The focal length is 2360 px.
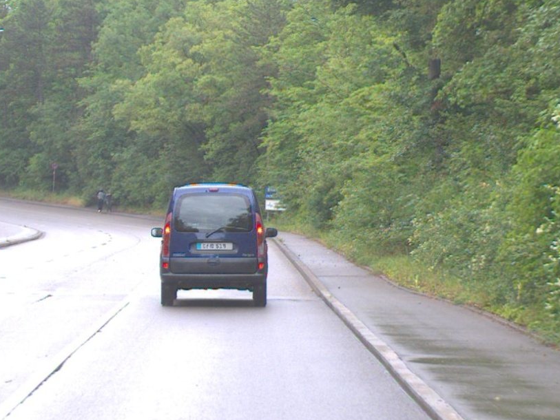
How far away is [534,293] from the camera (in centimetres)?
3136

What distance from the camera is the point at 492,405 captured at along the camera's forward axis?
16462 mm

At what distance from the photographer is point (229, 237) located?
113ft

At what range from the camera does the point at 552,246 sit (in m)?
26.4

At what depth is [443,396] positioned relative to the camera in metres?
17.2
